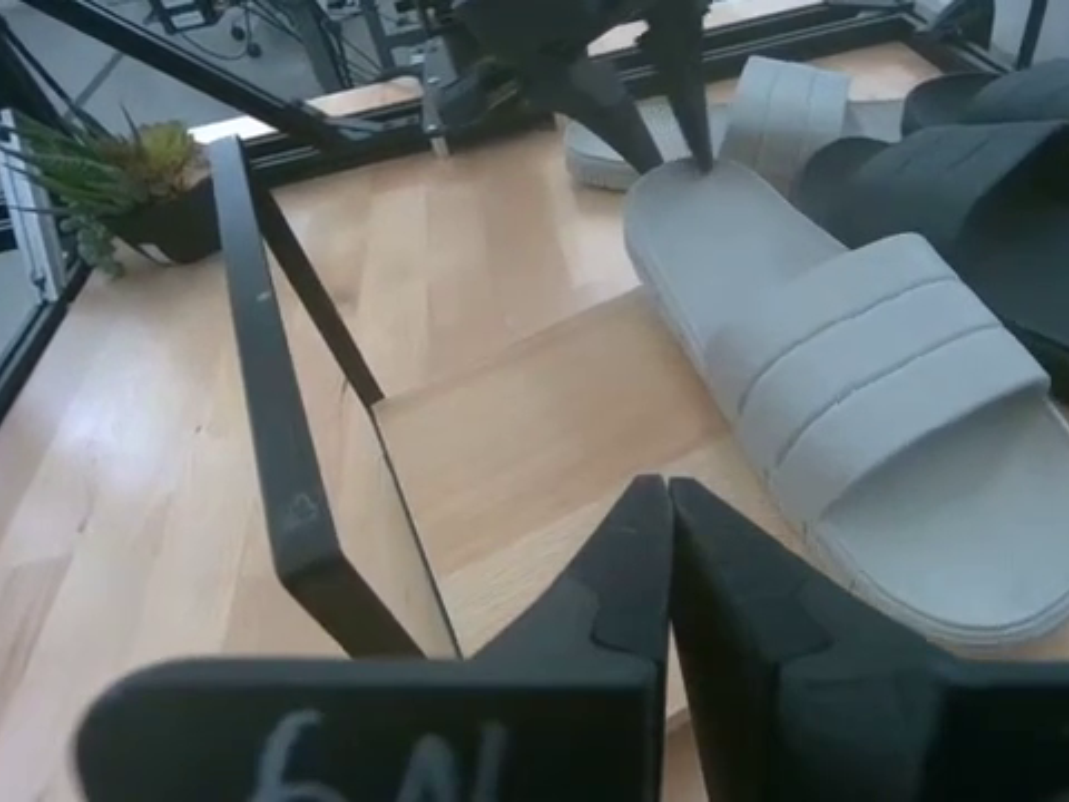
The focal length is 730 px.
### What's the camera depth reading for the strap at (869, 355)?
23.6 cm

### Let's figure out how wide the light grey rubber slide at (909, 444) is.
9.2 cm

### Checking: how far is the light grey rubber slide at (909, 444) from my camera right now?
21.9 cm

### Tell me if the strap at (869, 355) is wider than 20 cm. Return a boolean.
False

